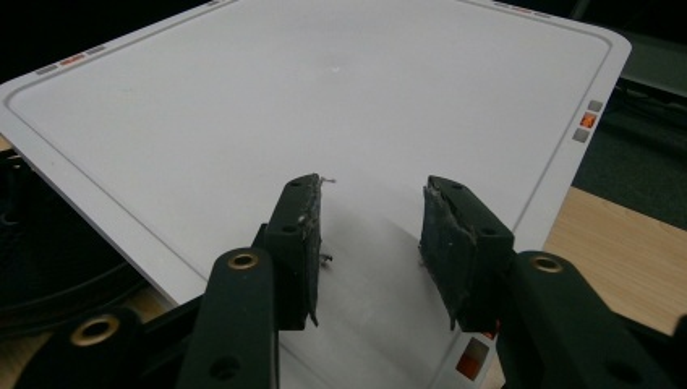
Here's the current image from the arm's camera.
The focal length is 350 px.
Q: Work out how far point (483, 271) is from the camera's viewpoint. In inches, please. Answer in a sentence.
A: Relative to the camera, point (483, 271) sits at a depth of 2.9 inches.
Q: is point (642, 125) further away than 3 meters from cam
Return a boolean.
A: false
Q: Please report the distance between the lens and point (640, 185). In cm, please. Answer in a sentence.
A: Looking through the camera, point (640, 185) is about 121.4 centimeters away.
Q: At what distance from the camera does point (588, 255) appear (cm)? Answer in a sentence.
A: Looking through the camera, point (588, 255) is about 30.6 centimeters away.
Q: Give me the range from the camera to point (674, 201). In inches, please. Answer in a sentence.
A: Along the camera's viewing axis, point (674, 201) is 45.8 inches out.
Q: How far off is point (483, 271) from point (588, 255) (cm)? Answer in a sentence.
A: The segment joining point (588, 255) and point (483, 271) has a length of 30.1 centimeters.
